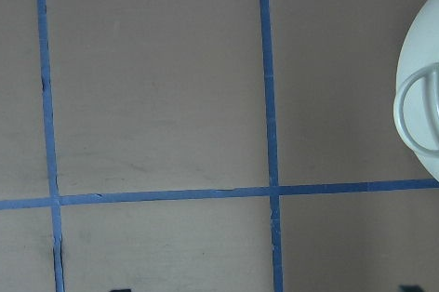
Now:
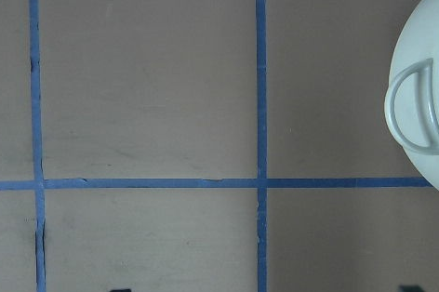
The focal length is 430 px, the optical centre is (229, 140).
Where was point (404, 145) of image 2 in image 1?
[414, 149]
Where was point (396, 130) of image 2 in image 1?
[406, 135]
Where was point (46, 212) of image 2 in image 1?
[63, 228]
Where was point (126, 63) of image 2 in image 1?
[136, 79]
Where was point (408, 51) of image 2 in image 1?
[414, 56]
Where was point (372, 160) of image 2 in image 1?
[383, 163]
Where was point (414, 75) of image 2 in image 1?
[421, 80]
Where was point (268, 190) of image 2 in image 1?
[280, 197]
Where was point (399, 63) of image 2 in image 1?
[406, 68]
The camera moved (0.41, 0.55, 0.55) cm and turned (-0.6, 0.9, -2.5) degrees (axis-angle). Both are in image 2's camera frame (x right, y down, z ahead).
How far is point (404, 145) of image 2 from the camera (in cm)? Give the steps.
In image 1: (414, 149)
Lens distortion: small
Corrected for the turn = (414, 149) rotated by (0.6, -0.9, 2.5) degrees = (406, 152)
Shift in y = 152 - 145 = 7 px, too small to triangulate
Depth ≈ 32.4 cm
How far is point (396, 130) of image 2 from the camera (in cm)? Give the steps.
In image 1: (406, 135)
Lens distortion: small
Corrected for the turn = (406, 135) rotated by (0.6, -0.9, 2.5) degrees = (398, 138)
Shift in y = 138 - 130 = 8 px, too small to triangulate
Depth ≈ 32.3 cm
